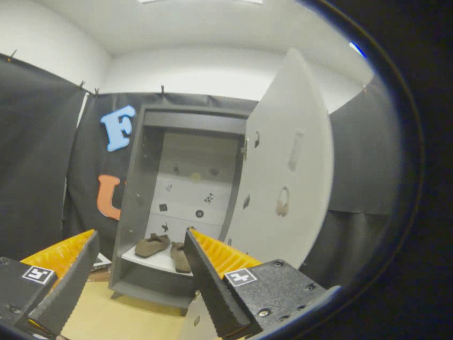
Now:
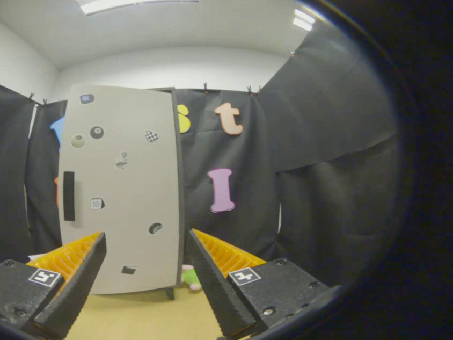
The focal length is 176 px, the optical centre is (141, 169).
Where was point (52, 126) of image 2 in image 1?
[102, 119]
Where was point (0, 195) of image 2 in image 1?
[37, 186]
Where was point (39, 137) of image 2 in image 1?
[88, 129]
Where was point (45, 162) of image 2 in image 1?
[90, 156]
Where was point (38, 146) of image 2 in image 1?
[85, 138]
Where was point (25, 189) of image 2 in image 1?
[65, 182]
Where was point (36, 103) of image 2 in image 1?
[86, 92]
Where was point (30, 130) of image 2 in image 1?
[78, 120]
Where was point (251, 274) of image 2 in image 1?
on the gripper
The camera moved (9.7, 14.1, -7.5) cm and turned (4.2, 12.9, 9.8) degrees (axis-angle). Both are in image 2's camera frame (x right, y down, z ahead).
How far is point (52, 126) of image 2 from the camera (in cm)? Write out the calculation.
Match in image 1: (102, 119)
Lens distortion: too large to triangulate
Estimated depth ≈ 133.4 cm
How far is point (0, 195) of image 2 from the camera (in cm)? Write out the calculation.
Match in image 1: (37, 186)
Lens distortion: too large to triangulate
Estimated depth ≈ 93.6 cm
